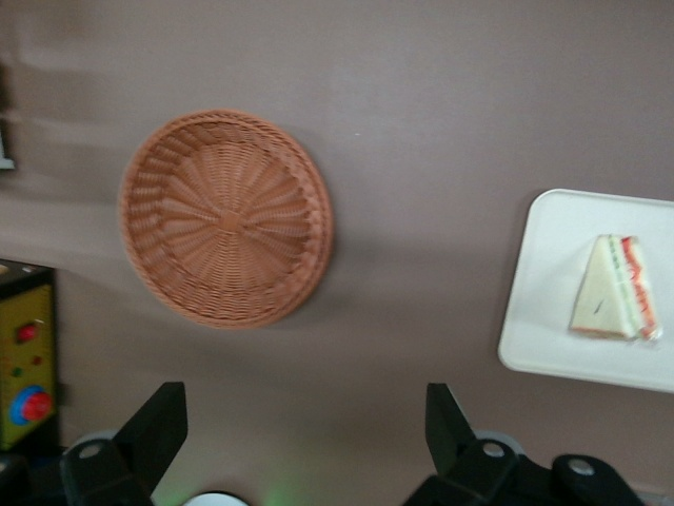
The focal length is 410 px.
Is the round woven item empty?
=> Yes, it's empty.
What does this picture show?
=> A robot gripper's dark fingers reach in over a plain surface holding a round wicker basket, a white tray with a sandwich wedge on it, and a yellow and black box with red buttons.
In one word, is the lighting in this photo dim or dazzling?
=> Dim
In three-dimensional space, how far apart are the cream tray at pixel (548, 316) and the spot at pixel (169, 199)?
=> roughly 22.5 inches
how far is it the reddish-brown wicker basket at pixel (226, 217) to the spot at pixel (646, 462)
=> roughly 28.8 inches
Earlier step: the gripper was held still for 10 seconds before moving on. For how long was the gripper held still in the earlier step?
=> The gripper was held still for 10 seconds.
